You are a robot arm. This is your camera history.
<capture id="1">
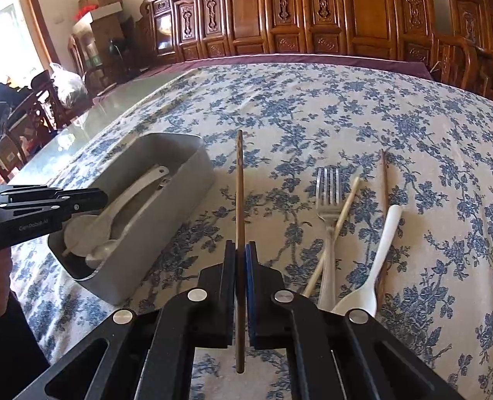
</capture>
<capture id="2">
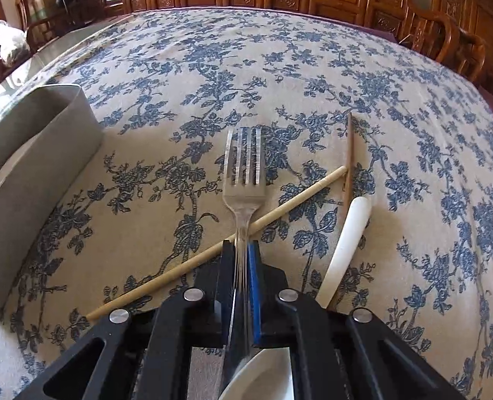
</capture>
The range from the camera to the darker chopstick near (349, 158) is 16.8 cm.
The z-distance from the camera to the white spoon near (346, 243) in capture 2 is 12.4 cm.
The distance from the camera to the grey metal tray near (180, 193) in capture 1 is 23.4 cm.
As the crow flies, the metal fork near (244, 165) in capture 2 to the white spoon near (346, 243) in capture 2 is 8.5 cm.
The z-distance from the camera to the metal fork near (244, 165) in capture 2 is 16.4 cm.
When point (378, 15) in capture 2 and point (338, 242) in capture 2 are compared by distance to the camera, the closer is point (338, 242) in capture 2.
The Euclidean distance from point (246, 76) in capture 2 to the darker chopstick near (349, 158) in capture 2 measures 14.3 cm.
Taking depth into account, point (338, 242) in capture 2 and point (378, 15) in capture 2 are 116.0 cm apart.
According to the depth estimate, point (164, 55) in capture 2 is 27.8 cm from the camera.
